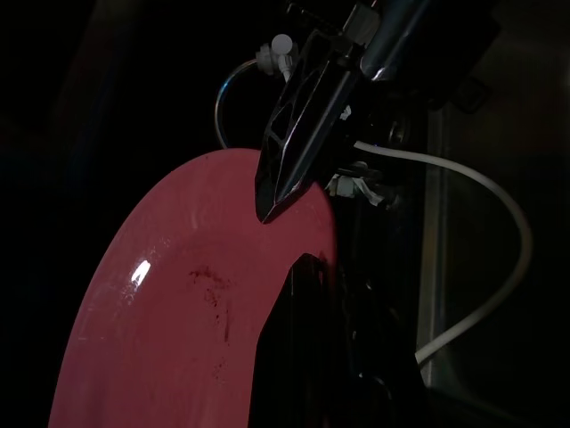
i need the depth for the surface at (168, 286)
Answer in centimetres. Measured from the camera, the surface at (168, 286) is 19.5 centimetres away.
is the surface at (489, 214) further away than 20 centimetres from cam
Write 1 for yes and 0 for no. 1
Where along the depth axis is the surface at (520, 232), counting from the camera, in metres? Seen from the camera, the surface at (520, 232) lies at a depth of 0.446 metres.
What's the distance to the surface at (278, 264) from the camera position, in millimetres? The camera is separated from the surface at (278, 264) by 134 millimetres.
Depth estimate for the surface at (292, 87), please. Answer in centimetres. Looking through the camera, the surface at (292, 87) is about 13.7 centimetres away.
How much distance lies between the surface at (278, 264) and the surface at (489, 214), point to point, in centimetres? The direct distance between the surface at (278, 264) and the surface at (489, 214) works out to 42.9 centimetres.
